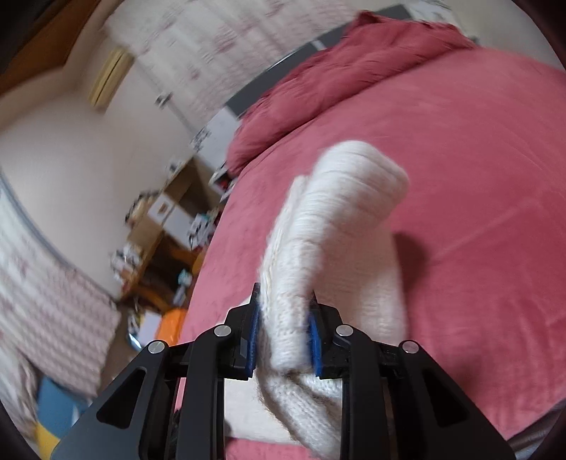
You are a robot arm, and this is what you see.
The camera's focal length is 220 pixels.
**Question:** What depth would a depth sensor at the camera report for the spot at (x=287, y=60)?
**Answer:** Maybe 129.0 cm.

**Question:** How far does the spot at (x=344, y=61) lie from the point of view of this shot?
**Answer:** I'd estimate 93.0 cm.

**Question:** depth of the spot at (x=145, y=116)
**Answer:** The spot at (x=145, y=116) sits about 172.8 cm away.

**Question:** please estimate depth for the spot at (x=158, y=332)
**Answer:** 108.6 cm.

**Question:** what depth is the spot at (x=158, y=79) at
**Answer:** Approximately 140.1 cm.

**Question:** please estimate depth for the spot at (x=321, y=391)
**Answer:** It's roughly 8.0 cm from the lens.

